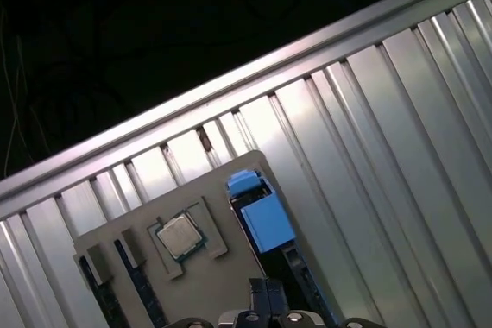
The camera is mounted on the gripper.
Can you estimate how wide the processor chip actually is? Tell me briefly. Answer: Somewhere near 33 millimetres.
